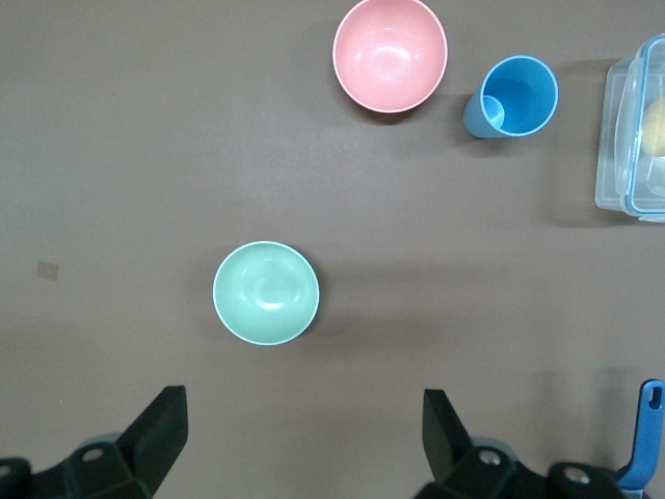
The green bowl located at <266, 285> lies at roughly 553 millimetres from the camera.
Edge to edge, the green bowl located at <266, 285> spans 135 millimetres.
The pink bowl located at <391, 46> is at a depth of 505 millimetres.
